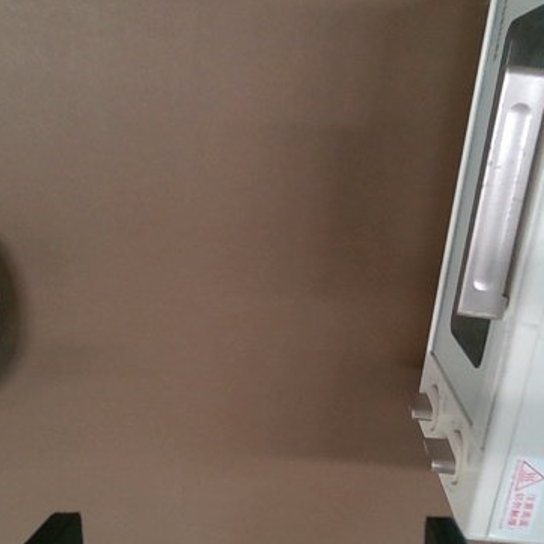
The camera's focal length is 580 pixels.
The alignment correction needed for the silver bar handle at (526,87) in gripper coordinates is 12.2 centimeters right and 15.1 centimeters up.
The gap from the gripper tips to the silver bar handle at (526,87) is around 24.9 centimeters.
